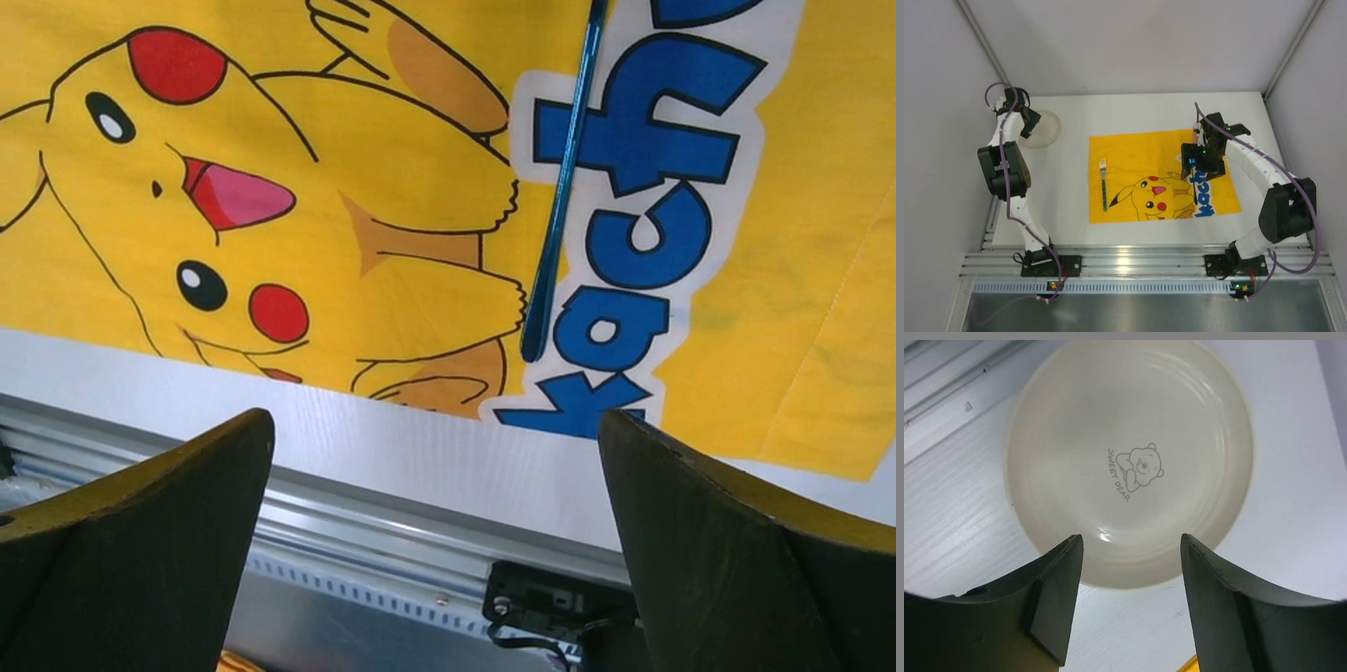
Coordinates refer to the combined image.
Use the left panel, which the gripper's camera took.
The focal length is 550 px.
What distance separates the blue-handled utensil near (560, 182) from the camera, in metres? 0.197 m
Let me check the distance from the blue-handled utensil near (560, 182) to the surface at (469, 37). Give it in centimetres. 5.7 cm
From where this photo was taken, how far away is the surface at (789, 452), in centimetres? 24.6 cm
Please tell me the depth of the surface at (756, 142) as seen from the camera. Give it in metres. 0.174 m
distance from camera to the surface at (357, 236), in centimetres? 23.3 cm
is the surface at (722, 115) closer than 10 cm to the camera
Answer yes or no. no
